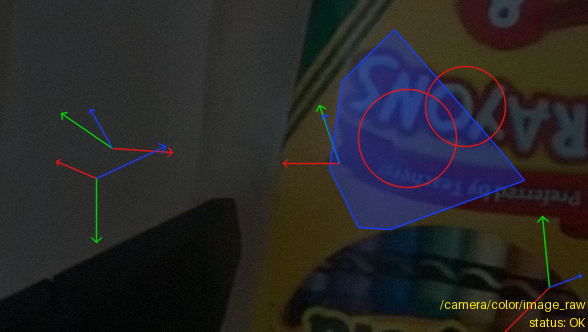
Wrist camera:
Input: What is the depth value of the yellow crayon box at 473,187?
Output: 4.5 inches.
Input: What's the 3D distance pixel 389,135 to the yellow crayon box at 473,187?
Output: 0.7 inches.
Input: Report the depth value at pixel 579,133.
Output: 4.3 inches.
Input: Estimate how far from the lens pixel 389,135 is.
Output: 4.6 inches.
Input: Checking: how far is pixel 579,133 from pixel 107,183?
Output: 3.8 inches.
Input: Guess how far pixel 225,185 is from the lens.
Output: 5.4 inches.
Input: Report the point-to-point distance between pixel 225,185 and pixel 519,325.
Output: 2.5 inches.
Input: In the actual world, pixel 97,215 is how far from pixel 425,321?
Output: 2.8 inches.
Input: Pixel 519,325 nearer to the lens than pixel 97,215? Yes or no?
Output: Yes.
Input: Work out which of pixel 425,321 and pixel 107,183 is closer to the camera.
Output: Pixel 425,321.
